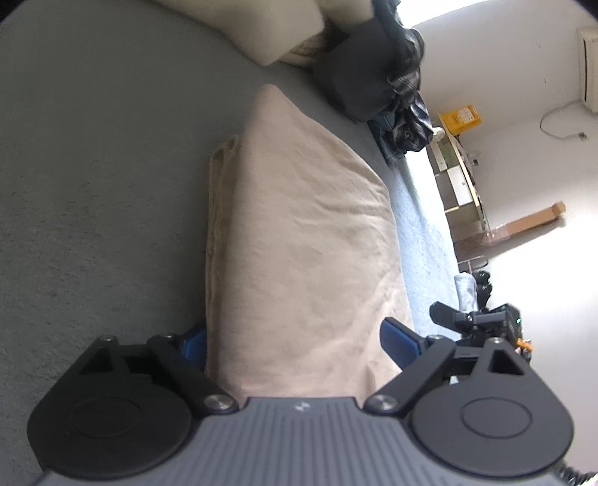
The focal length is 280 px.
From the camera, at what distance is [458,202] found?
4.707 ft

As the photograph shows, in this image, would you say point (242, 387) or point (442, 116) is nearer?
point (242, 387)

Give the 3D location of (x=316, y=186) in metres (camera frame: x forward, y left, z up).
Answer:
(0.164, -0.010, 0.043)

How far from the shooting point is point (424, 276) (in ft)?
1.422

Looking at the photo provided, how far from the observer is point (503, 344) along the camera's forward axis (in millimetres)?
77

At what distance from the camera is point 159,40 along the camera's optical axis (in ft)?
0.431

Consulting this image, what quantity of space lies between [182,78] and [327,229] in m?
0.138

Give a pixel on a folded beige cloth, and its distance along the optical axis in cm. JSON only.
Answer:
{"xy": [299, 224], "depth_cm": 14.4}

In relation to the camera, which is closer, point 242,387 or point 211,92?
point 242,387

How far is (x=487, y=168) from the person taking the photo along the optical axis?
164.8 cm

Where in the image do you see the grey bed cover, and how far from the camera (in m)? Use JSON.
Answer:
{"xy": [93, 187], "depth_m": 0.093}

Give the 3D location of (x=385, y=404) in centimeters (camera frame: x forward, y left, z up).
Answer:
(6.0, -2.1, -3.6)

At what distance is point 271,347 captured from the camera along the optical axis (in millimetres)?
111

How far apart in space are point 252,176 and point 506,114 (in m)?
2.314

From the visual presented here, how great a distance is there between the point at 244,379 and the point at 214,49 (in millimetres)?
234

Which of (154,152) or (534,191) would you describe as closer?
(154,152)

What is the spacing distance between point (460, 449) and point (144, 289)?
0.392 ft

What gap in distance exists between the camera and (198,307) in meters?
0.123

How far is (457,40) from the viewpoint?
3.589 feet
